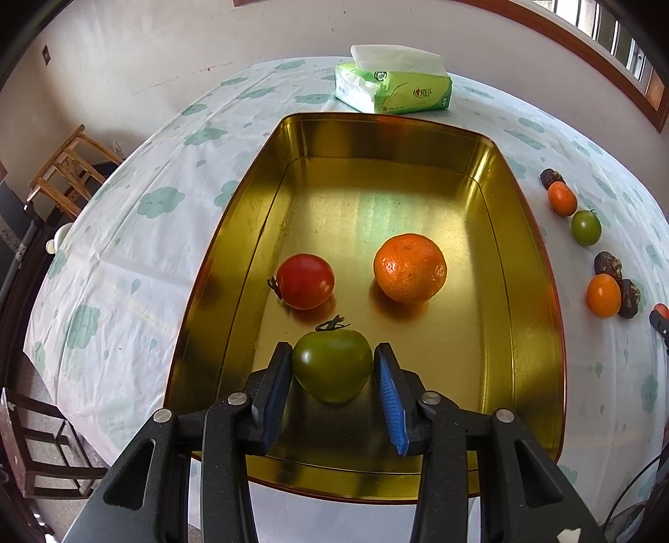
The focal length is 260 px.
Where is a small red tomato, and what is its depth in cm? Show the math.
Pixel: (305, 280)
Edge pixels: (284, 301), (325, 260)
Apparent span = sqrt((325 - 284)^2 + (301 - 260)^2) = 58 px
Real span: about 3.1 cm
Distance from the camera = focal length * real span / apparent span = 260 * 3.1 / 58 = 13.9 cm
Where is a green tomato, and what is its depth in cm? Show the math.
Pixel: (333, 364)
Edge pixels: (293, 371), (372, 361)
Apparent span = sqrt((372 - 293)^2 + (371 - 361)^2) = 80 px
Real span: about 3.5 cm
Distance from the camera = focal length * real span / apparent span = 260 * 3.5 / 80 = 11.4 cm
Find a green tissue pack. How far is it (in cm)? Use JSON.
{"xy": [391, 79], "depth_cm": 21.7}
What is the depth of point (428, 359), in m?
0.135
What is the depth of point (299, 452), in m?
0.113
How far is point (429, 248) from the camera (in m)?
0.128
